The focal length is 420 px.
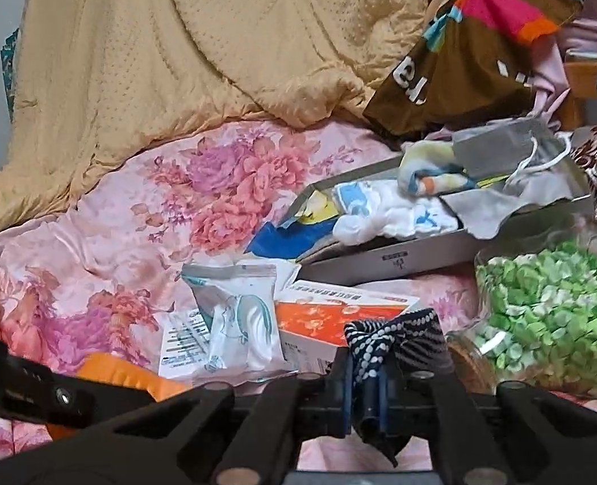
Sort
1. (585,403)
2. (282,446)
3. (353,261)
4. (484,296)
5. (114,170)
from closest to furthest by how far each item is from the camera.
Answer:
(282,446) → (585,403) → (484,296) → (353,261) → (114,170)

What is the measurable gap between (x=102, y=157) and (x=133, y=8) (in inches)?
17.63

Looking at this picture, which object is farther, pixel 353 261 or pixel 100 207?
pixel 100 207

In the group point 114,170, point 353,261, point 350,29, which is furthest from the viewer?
point 350,29

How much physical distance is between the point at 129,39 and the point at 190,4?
0.601 feet

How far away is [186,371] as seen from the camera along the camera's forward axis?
296mm

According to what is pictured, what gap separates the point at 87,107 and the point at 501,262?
102.0 centimetres

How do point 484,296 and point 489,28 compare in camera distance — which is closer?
point 484,296

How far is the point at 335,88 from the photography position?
769mm

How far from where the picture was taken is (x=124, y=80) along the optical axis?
90.5 centimetres

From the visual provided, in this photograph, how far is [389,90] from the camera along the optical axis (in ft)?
2.388

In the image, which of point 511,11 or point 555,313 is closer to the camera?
point 555,313

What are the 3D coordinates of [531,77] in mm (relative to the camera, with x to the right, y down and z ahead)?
(348, -260, 538)

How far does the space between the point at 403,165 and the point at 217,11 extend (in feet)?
2.807

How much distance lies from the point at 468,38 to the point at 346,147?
293 millimetres

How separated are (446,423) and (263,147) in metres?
0.761

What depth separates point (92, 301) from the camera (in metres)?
0.468

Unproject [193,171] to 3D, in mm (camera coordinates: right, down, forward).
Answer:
(-200, -134, 777)

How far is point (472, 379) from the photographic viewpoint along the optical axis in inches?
8.72

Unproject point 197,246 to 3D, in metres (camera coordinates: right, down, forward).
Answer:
(-0.158, 0.005, 0.649)

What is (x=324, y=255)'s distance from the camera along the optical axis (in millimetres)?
403

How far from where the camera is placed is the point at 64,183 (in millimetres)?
823

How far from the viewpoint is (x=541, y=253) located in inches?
10.97
